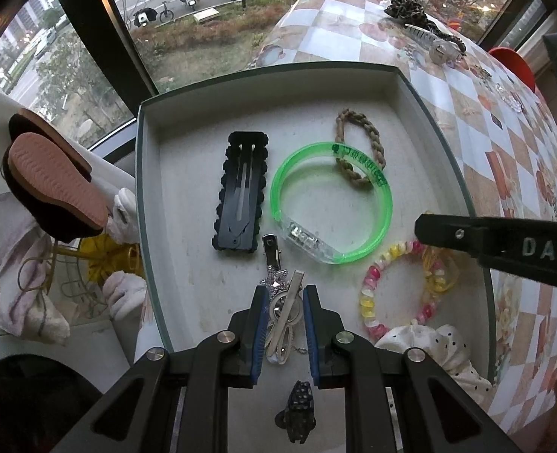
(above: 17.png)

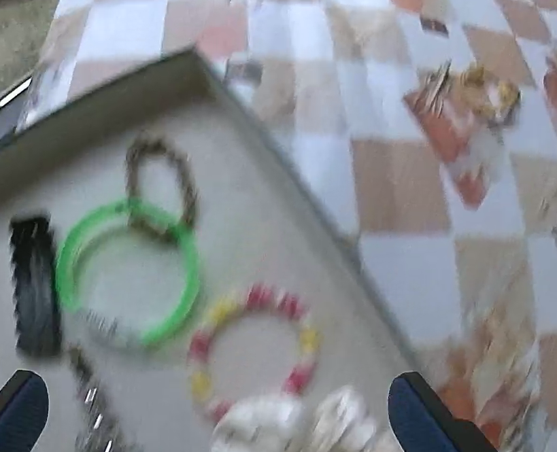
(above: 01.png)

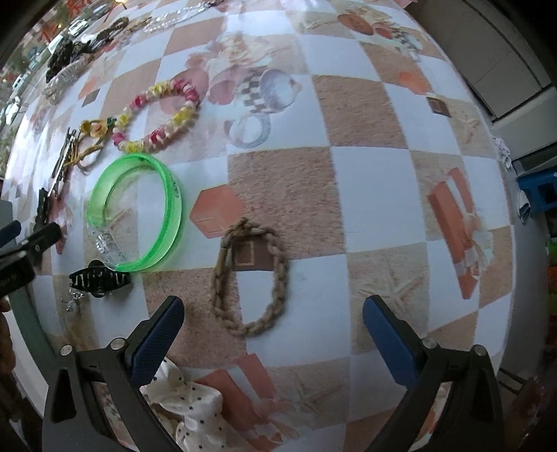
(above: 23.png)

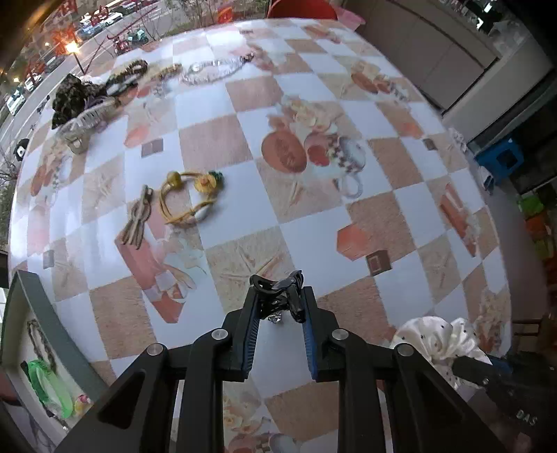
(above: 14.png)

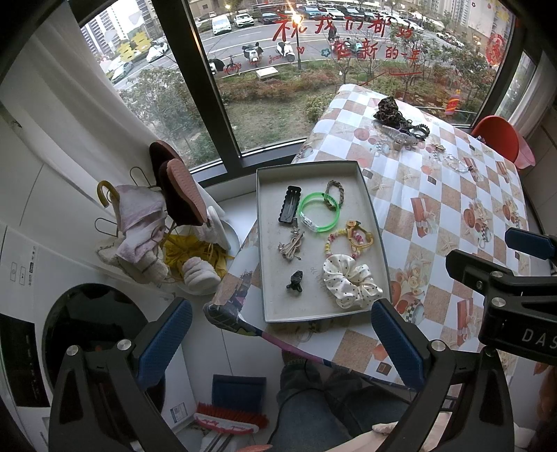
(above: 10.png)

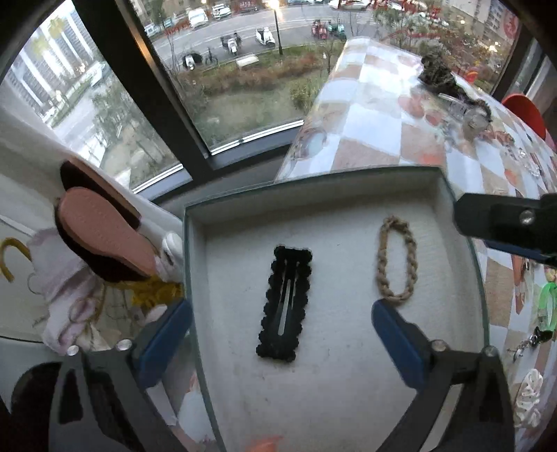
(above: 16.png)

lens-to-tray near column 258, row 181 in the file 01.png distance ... 24.6 cm.
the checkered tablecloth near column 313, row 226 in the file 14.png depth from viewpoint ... 18.0 cm.
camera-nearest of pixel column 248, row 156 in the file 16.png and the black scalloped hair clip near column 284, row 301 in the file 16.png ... The black scalloped hair clip near column 284, row 301 in the file 16.png.
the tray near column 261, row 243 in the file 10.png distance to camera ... 38.8 cm.
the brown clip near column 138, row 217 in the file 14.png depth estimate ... 16.0 cm.
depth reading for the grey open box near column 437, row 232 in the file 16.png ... 15.3 cm.
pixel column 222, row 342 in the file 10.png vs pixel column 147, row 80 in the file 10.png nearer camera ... Pixel column 147, row 80 in the file 10.png.
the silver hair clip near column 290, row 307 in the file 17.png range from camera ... 12.6 cm.
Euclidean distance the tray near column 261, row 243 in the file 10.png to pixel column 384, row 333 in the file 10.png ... 31.2 cm.
